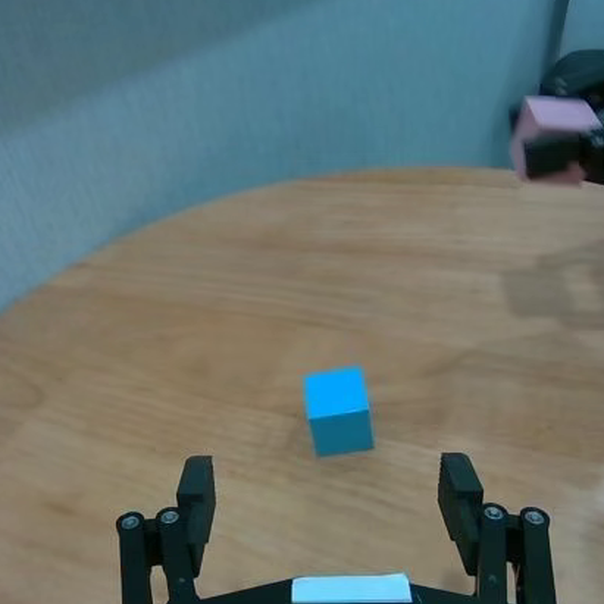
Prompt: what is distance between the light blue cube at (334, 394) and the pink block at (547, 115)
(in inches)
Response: 6.6

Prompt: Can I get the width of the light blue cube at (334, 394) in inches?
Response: 1.1

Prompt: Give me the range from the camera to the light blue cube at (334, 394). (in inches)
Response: 11.2

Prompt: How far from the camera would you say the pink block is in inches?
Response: 10.6

